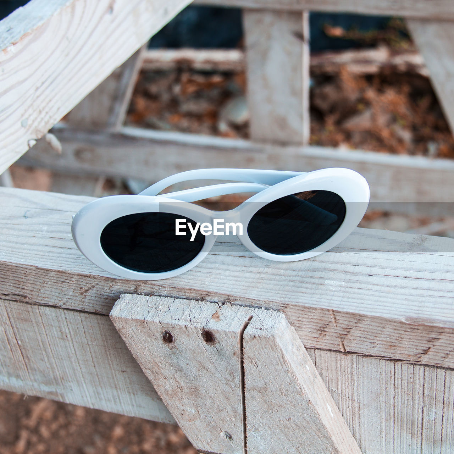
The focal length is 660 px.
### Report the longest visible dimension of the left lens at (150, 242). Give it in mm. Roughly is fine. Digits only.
50

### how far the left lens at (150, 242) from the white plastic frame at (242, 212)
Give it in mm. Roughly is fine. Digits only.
47

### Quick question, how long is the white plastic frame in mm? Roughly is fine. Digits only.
142

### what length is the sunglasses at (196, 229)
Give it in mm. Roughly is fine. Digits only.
143

